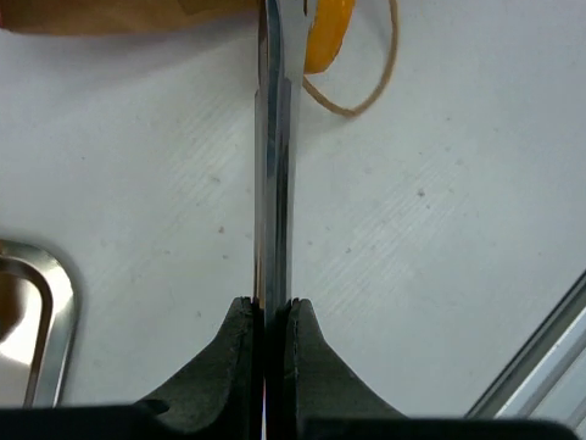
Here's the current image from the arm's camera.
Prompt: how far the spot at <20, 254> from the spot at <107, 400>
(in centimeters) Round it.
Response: 9 cm.

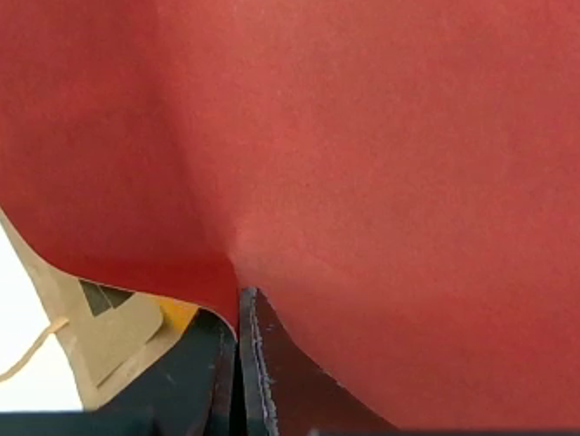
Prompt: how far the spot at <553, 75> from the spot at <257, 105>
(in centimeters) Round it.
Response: 7 cm.

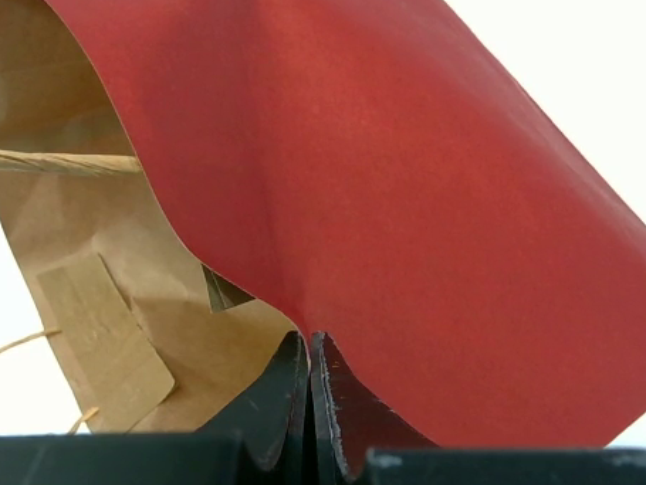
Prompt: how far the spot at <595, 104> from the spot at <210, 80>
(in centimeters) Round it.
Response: 35 cm.

